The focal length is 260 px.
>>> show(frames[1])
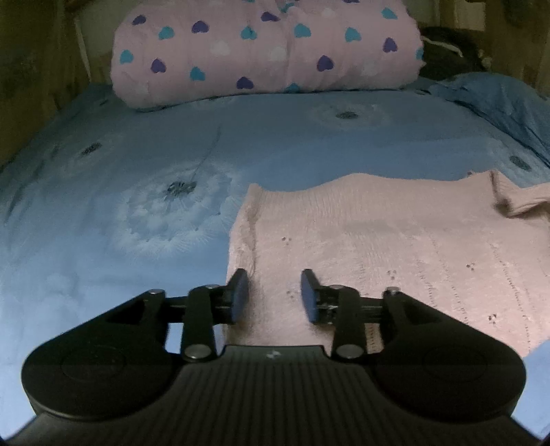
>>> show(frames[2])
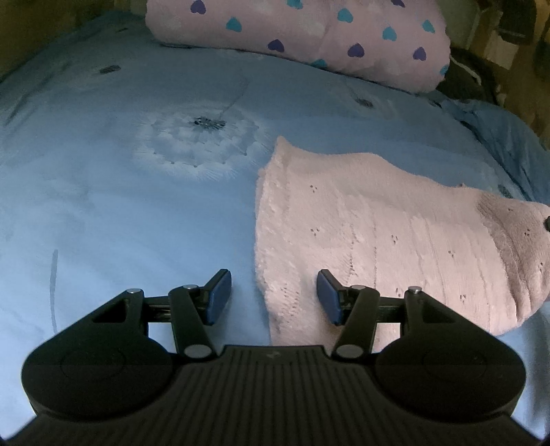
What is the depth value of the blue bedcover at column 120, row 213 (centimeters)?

21.2 centimetres.

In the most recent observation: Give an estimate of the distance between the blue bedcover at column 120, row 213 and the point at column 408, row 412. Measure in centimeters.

25.1 centimetres.

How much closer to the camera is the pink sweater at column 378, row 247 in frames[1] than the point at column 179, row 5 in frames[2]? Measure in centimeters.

26.4 centimetres.

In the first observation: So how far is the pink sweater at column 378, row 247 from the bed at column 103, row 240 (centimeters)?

29.9 centimetres.

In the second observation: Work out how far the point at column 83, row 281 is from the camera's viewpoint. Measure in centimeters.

16.2 centimetres.

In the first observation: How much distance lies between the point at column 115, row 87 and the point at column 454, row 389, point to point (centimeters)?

82.4 centimetres.

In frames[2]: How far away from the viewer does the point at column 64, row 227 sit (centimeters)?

18.8 centimetres.

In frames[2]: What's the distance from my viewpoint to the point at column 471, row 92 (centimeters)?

78.3 centimetres.

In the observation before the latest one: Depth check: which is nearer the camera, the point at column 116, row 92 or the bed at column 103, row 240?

The bed at column 103, row 240.

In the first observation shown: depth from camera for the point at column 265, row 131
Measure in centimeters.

44.2 centimetres.

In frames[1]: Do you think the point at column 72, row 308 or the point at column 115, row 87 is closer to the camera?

The point at column 72, row 308.

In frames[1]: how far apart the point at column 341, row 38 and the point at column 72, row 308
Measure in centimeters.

71.3 centimetres.

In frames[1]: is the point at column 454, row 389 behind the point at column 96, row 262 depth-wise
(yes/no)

No.

